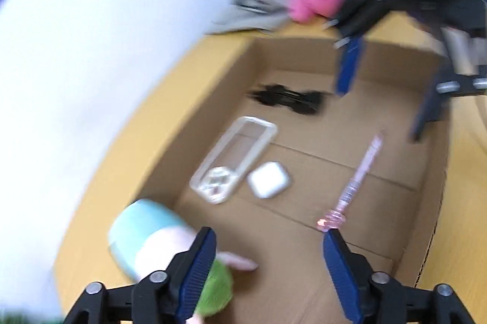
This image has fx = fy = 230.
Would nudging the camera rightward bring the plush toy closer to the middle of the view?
no
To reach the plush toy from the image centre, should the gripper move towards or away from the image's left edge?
towards
